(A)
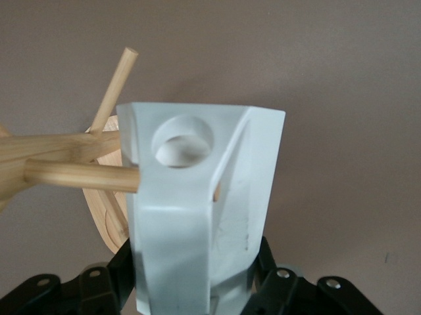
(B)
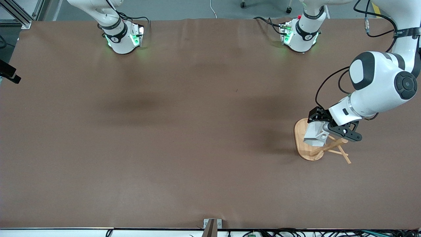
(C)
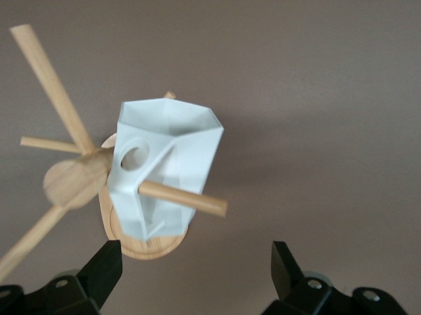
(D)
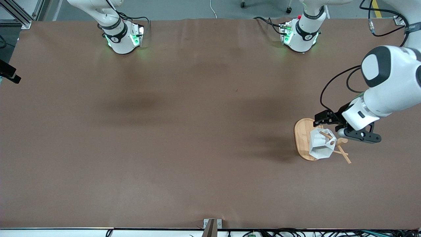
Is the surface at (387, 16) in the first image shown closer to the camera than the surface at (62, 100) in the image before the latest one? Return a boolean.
false

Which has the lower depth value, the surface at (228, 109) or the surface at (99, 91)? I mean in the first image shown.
surface at (228, 109)

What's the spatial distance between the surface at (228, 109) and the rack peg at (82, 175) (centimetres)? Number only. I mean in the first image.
6.2

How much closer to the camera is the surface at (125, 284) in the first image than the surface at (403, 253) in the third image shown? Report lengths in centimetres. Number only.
40.8

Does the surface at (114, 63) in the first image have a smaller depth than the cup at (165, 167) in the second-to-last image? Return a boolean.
false

